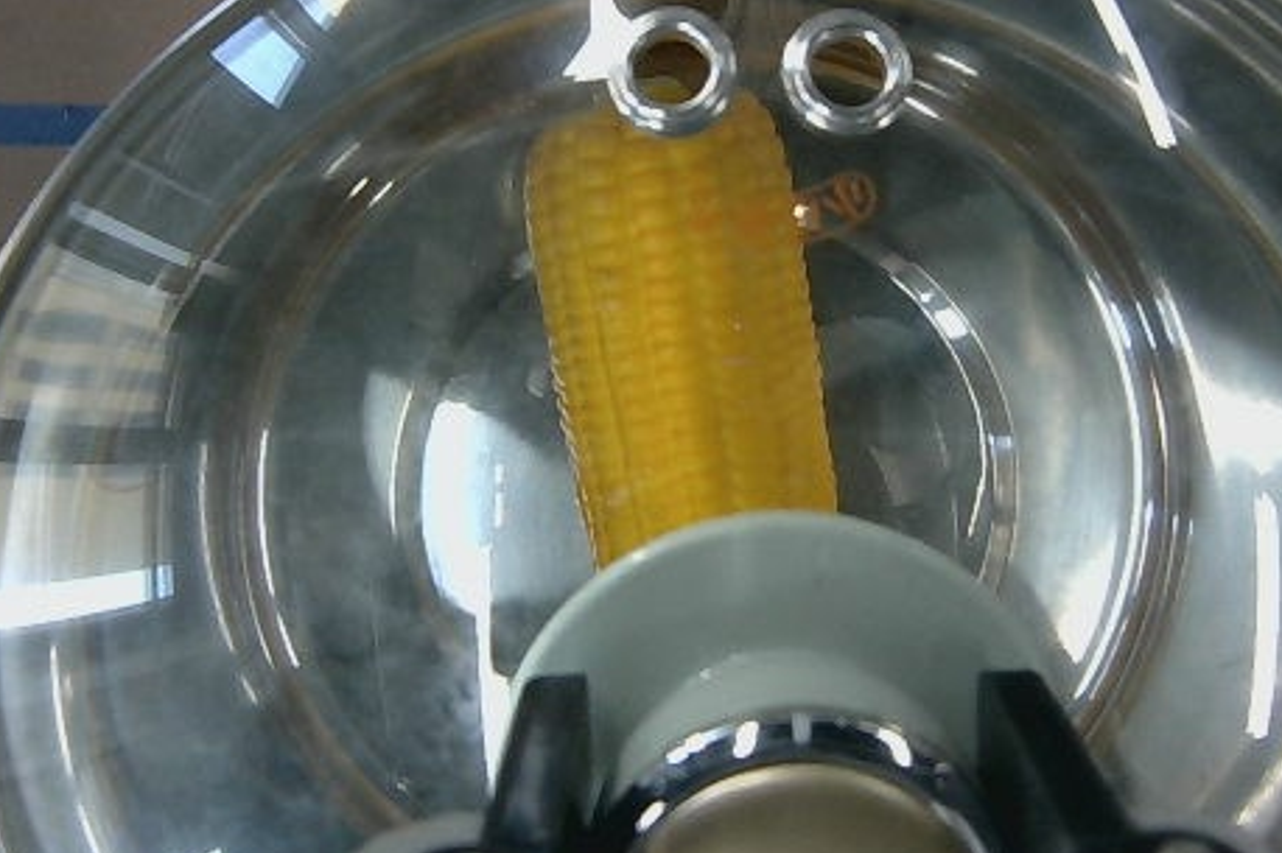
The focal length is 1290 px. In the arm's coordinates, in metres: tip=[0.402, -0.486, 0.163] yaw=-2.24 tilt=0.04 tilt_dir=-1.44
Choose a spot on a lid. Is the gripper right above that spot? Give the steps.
Lid: pixel (1185, 348)
Spot straight below the gripper: (782, 743)
Offset right in the image ~ 0.085 m
Offset up in the image ~ 0.037 m
Image right, in the arm's axes = (cos(yaw), sin(yaw)) = (cos(-2.24), sin(-2.24)) = (-0.620, -0.784)
Image up, in the arm's axes = (-sin(yaw), cos(yaw)) = (0.784, -0.620)
Move = offset right * image right + offset up * image up = 0.085 * (-0.620, -0.784) + 0.037 * (0.784, -0.620) = (-0.024, -0.090) m
Goal = tip + move = (0.402, -0.486) + (-0.024, -0.090) = (0.378, -0.576) m
Length of the move = sqrt((-0.024)**2 + (-0.090)**2) = 0.093 m
Lined up (within 0.02 m)? 0.093 >= 0.02, so no
